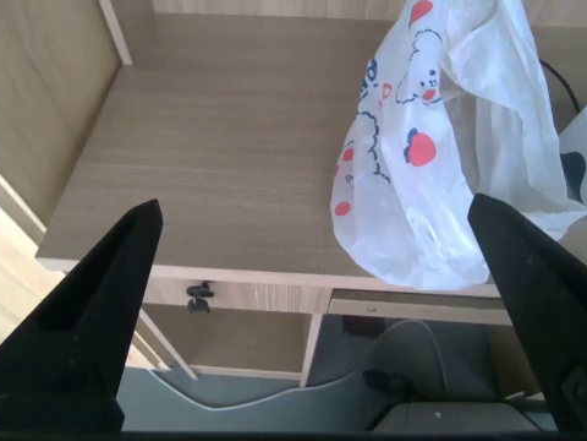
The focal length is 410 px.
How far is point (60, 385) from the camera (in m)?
0.075
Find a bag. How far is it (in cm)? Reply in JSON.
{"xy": [437, 146], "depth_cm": 32.0}
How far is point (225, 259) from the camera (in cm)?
42.2
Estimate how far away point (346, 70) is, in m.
0.598
